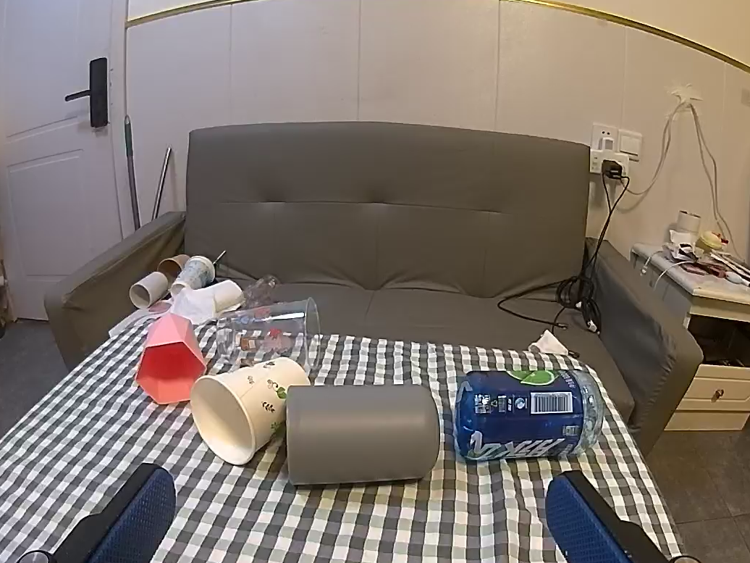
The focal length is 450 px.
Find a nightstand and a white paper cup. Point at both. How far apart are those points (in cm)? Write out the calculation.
Nightstand: at (722, 316), depth ≈ 89.6 cm
White paper cup: at (239, 408), depth ≈ 31.2 cm
Offset across the image ≈ 104.5 cm
Depth offset = 89.6 - 31.2 = 58.4 cm
Distance = sqrt(offset across the image^2 + depth offset^2) = sqrt(104.5^2 + 58.4^2) = 119.7 cm
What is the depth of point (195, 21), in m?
1.064
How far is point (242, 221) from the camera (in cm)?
122.3
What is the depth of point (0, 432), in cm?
105.2
